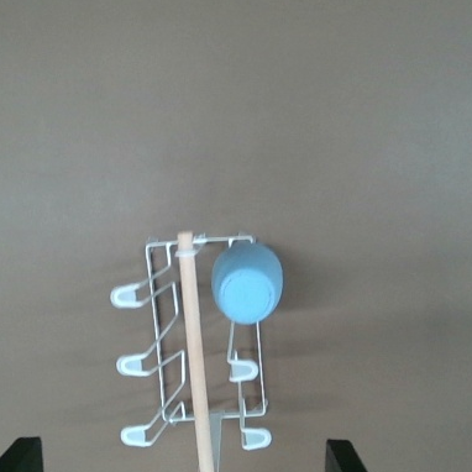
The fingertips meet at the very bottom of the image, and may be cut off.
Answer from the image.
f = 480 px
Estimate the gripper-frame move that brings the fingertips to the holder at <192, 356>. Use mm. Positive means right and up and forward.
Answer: [-10, -25, +271]
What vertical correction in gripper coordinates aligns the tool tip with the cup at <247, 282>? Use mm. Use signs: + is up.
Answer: +42
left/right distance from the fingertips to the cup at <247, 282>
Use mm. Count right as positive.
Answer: +41
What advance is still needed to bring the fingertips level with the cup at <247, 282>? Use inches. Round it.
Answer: 11
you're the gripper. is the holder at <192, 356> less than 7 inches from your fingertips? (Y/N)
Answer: N
